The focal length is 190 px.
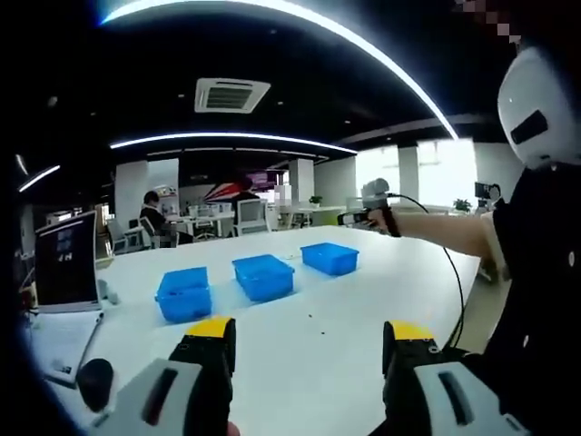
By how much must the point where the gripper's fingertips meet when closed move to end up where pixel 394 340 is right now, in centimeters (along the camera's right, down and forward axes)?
(4.9, 0.4, -4.3)

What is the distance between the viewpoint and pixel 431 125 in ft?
9.015

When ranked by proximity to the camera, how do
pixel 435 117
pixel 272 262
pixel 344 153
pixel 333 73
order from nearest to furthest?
pixel 272 262 < pixel 333 73 < pixel 435 117 < pixel 344 153

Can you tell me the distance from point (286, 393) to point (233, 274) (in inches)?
17.00

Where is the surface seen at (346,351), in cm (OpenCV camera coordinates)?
(6.1, 16.9, 23.9)

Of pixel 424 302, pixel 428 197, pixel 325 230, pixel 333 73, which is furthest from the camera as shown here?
pixel 428 197

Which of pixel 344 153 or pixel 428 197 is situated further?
pixel 344 153

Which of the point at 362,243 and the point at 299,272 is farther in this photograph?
the point at 362,243

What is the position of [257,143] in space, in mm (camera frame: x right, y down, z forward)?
(-1221, -2368, 4453)

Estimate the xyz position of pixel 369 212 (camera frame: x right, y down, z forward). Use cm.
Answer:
(15.9, -5.7, 45.1)

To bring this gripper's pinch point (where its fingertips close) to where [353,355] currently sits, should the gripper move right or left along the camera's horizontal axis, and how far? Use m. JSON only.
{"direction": "right", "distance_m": 0.072}

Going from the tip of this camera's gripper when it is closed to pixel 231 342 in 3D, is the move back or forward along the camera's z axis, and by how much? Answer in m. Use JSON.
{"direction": "back", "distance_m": 0.036}

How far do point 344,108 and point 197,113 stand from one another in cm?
248.7

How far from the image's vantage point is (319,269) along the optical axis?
1.882 feet

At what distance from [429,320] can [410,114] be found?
3.870m

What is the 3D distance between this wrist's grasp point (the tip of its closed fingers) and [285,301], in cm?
28.8

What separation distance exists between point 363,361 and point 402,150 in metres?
5.090

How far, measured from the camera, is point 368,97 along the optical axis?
231.3 cm

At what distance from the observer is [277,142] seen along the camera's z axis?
14.617 feet

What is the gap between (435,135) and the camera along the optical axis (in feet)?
10.626

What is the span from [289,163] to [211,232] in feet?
9.526

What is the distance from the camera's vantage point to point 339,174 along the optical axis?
5119 millimetres

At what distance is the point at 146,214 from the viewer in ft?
5.993

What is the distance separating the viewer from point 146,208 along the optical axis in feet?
6.111

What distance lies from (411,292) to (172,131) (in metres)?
4.094

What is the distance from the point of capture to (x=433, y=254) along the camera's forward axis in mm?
648

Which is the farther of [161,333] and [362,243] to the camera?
[362,243]
